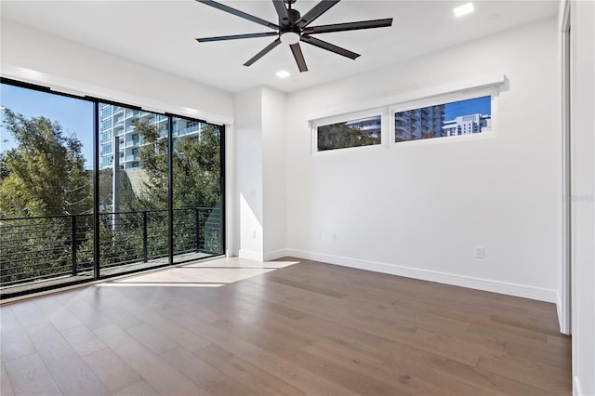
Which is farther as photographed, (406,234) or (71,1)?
(406,234)

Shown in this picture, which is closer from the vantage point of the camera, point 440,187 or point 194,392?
point 194,392

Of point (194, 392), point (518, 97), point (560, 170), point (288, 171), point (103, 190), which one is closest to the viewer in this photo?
point (194, 392)

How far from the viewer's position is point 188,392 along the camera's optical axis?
167 centimetres

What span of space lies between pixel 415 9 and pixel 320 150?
242 centimetres

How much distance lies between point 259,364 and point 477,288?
2676 mm

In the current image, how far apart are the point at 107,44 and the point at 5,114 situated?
128cm

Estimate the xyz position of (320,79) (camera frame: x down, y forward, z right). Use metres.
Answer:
(-1.81, 4.63, 0.35)

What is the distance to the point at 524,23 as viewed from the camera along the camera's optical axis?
3107mm

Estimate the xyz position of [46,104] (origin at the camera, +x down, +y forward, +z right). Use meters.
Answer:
(-1.04, 3.38, -2.79)

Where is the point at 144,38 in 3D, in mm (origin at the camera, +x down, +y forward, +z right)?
(-1768, 3365, -1696)

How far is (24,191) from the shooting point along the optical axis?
3238 mm

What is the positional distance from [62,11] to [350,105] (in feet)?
11.1

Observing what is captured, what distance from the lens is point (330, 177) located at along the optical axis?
4.73 metres

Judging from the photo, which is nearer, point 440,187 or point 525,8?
point 525,8

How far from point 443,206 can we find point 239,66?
3.22m

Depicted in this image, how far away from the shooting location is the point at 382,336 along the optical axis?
233cm

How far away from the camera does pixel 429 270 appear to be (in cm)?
375

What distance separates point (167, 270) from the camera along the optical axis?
14.3 feet

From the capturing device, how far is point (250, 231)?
16.5 feet

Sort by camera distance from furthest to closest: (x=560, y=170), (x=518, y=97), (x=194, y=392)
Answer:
(x=518, y=97), (x=560, y=170), (x=194, y=392)

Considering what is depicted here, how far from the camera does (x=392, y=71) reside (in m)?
4.07

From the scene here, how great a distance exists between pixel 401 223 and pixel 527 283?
1435 millimetres
